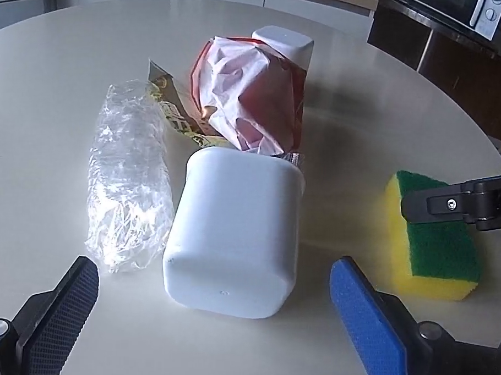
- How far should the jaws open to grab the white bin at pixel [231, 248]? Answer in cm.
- approx. 5.1 cm
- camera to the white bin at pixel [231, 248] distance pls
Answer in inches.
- approx. 4.9 in
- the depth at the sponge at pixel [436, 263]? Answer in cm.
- approx. 16.2 cm
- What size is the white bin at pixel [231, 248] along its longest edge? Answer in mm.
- approx. 76 mm
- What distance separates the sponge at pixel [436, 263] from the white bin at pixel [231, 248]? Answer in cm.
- approx. 13.2 cm
